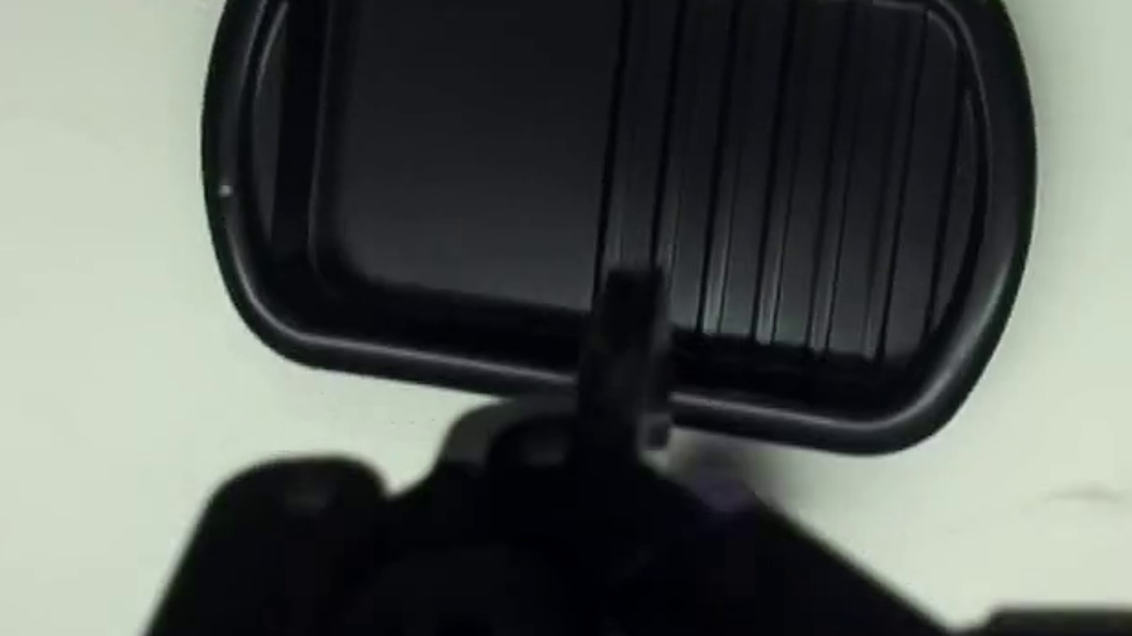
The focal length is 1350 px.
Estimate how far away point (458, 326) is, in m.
0.44
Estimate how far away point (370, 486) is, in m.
0.11
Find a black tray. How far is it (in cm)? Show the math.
Position in the image: (539, 92)
Endpoints: (204, 124), (1030, 215)
Size in pixels = √((1030 - 204)² + (215 - 124)²) = 831 px
Physical size ≈ 26.1 cm
Depth = focal length × physical size / size in pixels = 1350 × 26.1 / 831 = 42.4 cm
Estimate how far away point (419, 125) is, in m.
0.44
